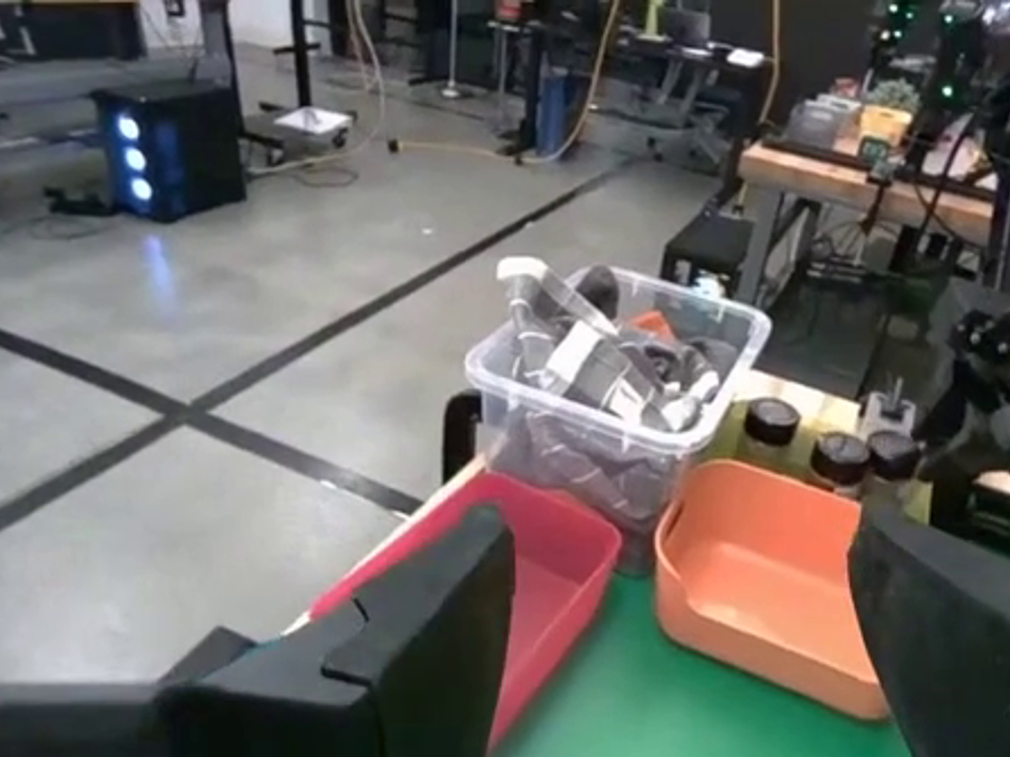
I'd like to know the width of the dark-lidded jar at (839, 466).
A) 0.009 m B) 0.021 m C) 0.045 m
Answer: C) 0.045 m
